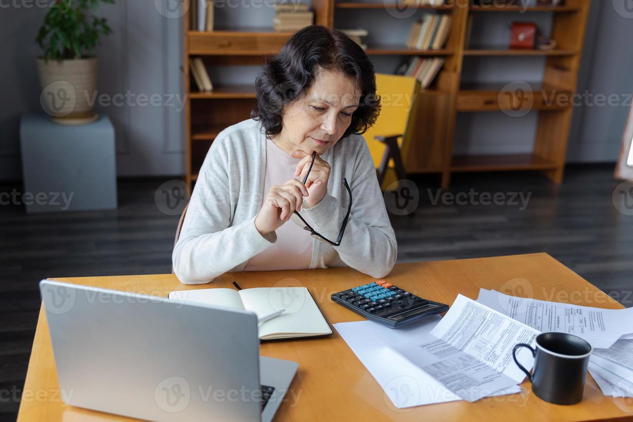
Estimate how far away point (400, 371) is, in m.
1.142
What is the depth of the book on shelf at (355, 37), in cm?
411.3
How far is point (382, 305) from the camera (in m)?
1.329
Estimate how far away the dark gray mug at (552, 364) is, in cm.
105.0
